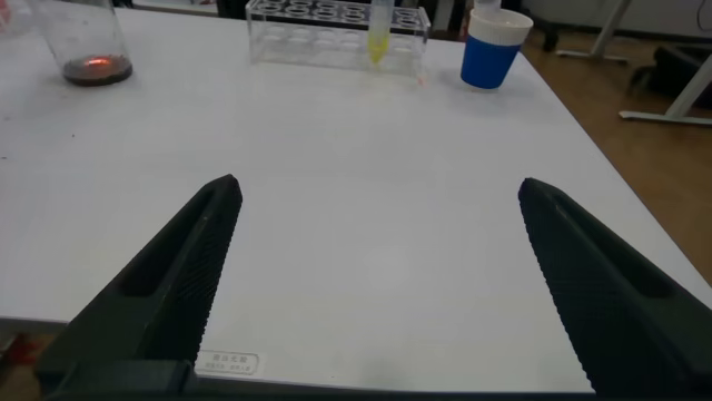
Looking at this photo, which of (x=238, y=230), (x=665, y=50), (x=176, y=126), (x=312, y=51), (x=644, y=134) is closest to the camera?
(x=238, y=230)

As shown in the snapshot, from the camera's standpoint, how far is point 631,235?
1.037 ft

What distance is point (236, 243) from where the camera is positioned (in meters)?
0.273

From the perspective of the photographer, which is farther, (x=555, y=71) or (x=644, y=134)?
(x=555, y=71)

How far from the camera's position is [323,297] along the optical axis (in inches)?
9.66

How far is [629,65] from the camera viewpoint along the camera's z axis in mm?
2676

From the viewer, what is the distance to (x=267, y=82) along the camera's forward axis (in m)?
0.466

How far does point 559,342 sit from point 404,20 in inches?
18.02

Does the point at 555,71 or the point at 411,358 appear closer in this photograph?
the point at 411,358

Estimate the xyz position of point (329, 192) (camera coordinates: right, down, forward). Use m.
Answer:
(-0.021, -0.011, 0.324)

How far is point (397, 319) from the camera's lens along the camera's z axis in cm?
23.9

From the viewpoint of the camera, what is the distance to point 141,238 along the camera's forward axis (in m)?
0.268

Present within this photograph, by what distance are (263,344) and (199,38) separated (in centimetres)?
51.1

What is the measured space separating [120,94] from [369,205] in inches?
12.96

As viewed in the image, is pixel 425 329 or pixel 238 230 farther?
pixel 238 230

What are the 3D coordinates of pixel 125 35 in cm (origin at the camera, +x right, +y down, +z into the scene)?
(-34.4, -25.5, 53.8)

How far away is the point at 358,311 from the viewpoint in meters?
0.241

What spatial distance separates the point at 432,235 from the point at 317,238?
0.307 feet

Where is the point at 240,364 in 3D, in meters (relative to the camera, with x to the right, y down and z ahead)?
(-0.065, 0.093, 0.209)

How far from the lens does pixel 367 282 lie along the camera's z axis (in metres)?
0.258

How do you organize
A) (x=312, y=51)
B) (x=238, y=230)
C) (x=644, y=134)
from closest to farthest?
(x=238, y=230), (x=312, y=51), (x=644, y=134)

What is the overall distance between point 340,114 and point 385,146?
0.077m

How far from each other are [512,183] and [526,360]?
0.183 m
